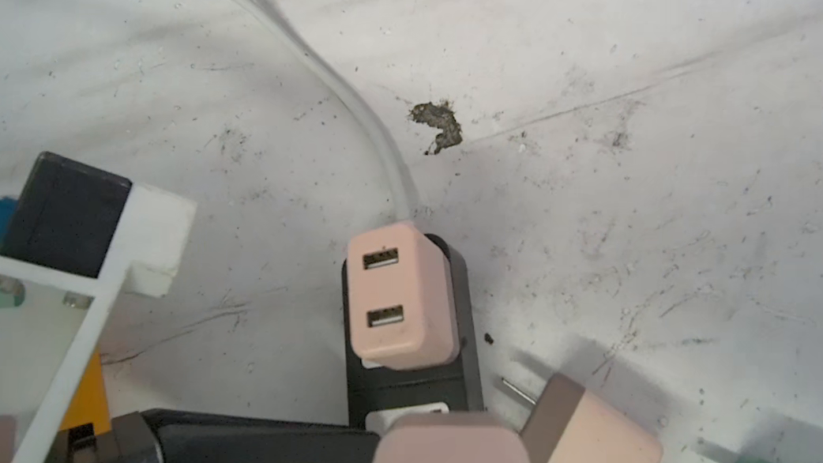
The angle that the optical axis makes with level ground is 66°.
